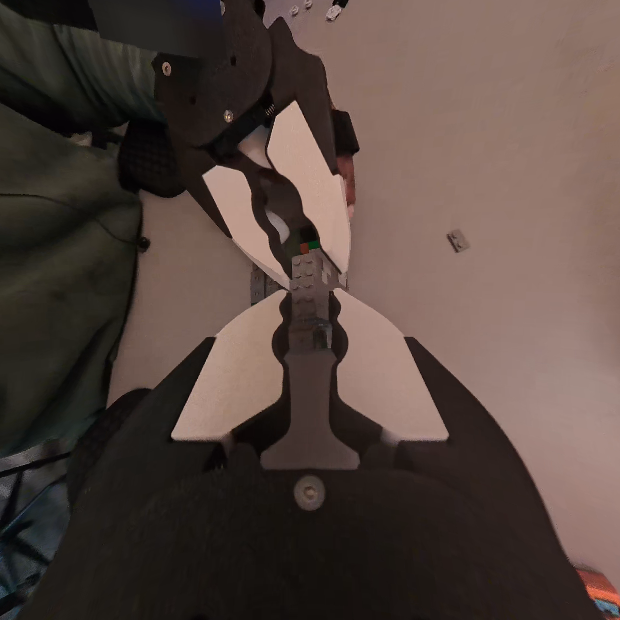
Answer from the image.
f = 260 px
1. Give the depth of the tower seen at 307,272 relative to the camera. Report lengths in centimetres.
15.5 centimetres
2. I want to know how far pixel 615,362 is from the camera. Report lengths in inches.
5.7 inches
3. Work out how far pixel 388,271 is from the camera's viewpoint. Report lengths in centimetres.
20.7 centimetres
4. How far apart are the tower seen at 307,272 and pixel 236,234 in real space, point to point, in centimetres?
5.4 centimetres
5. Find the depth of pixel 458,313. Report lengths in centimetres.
18.2 centimetres
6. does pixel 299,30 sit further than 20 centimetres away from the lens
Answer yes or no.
yes
